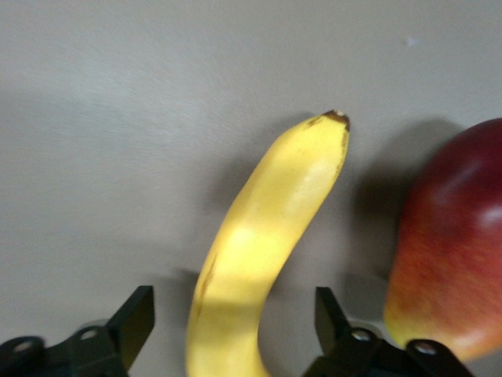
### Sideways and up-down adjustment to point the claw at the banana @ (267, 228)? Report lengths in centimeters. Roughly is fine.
Jog 2cm right and 5cm up.

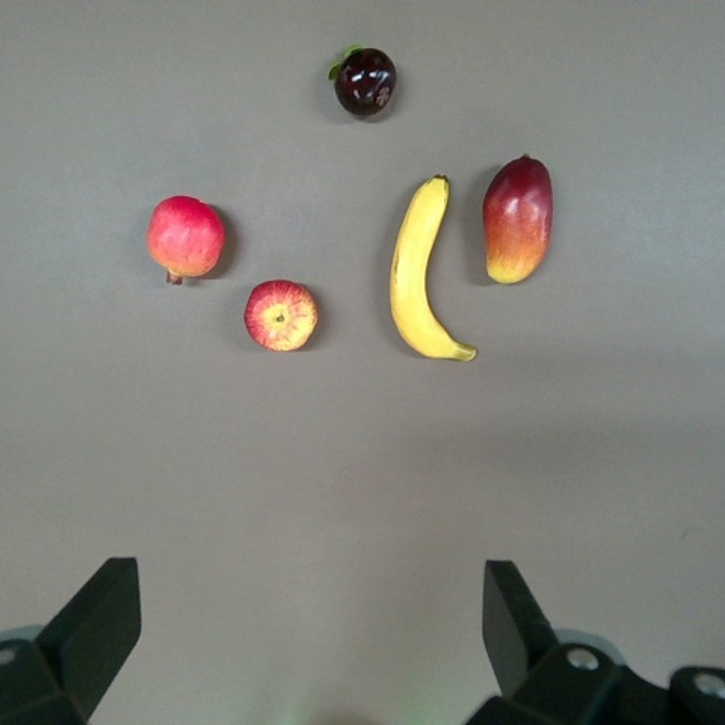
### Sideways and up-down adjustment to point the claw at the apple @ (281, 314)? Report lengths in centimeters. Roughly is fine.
Jog 6cm left and 8cm up.

